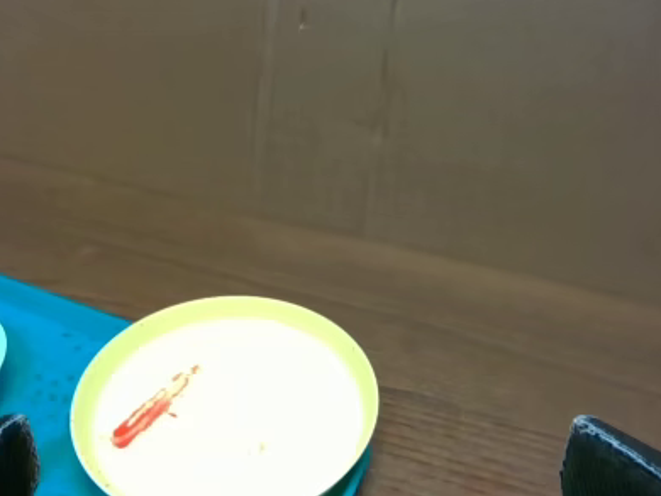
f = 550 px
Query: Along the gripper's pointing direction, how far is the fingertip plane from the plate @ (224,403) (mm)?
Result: 206 mm
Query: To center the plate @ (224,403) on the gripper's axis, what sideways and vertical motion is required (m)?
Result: 0.048 m to the left, 0.169 m down
